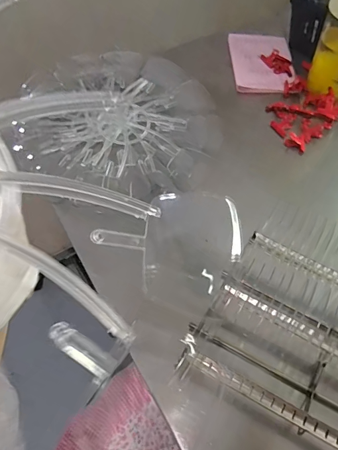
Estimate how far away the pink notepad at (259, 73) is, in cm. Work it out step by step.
Endpoints: (232, 69), (293, 69)
Physical size ~ 12.7 cm
Size in pixels = 293 - 232 = 61 px
Focal length ~ 380 px
Depth = focal length * physical size / size in pixels = 380 * 12.7 / 61 = 79.1 cm
